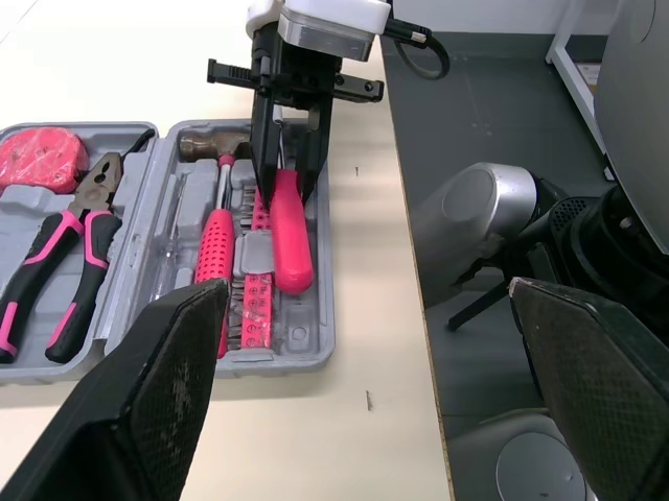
- the point at [390, 444] camera distance (inches): 8
- the point at [257, 16] depth from viewpoint (inches): 9
- nearest to cam (the point at [587, 435]|the point at [440, 451]): point at [587, 435]
- distance from camera to the point at [355, 451] (inches): 8
- estimated depth of the point at [313, 418] (inches): 8
